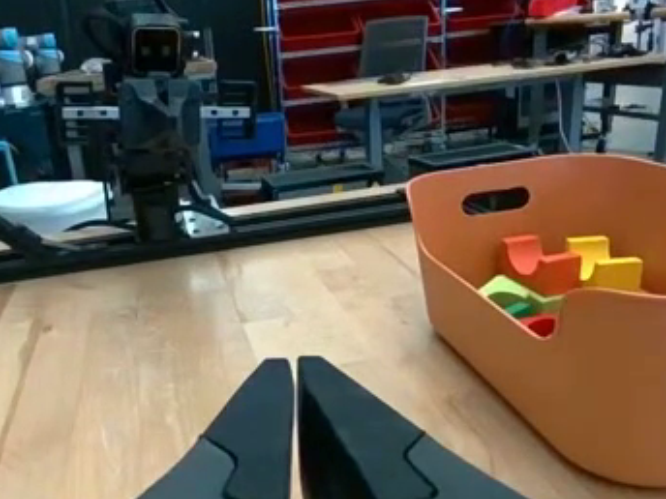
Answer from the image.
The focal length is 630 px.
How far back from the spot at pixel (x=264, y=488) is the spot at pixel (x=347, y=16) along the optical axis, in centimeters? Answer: about 393 cm
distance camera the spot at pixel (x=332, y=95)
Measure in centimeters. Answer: about 335 cm
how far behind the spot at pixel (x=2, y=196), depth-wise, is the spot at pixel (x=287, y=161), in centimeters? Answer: about 185 cm
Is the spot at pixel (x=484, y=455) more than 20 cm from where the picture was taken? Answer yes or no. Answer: yes
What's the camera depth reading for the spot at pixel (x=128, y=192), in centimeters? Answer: about 71 cm
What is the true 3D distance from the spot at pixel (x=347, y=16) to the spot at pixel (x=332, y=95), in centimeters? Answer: about 91 cm
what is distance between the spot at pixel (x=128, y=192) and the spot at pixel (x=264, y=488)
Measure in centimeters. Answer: about 69 cm
